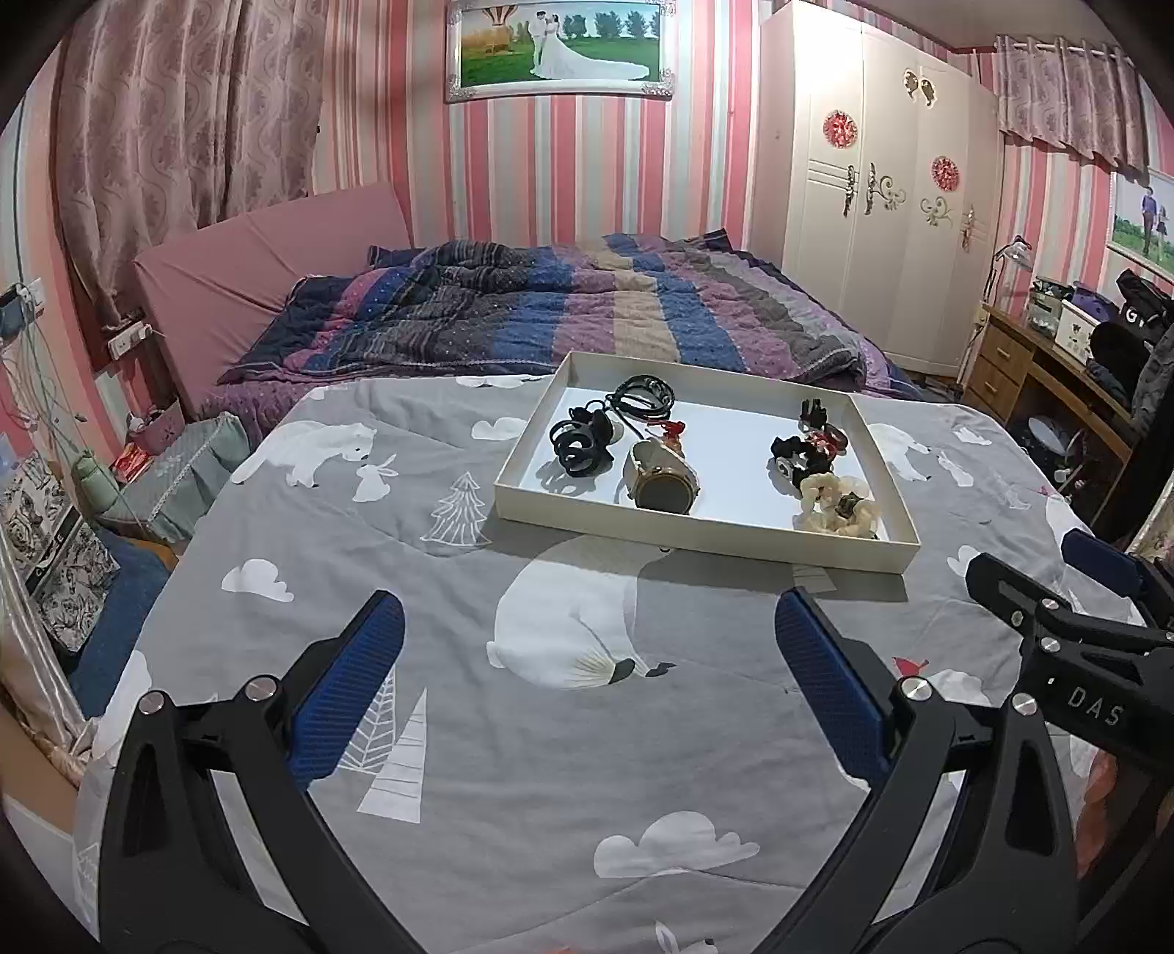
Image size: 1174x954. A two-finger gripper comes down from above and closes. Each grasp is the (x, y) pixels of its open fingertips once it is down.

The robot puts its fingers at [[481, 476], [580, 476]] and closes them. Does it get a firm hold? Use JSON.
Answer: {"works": false, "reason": "finger_hits_object"}

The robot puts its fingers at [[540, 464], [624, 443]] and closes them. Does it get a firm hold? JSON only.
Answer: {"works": true}

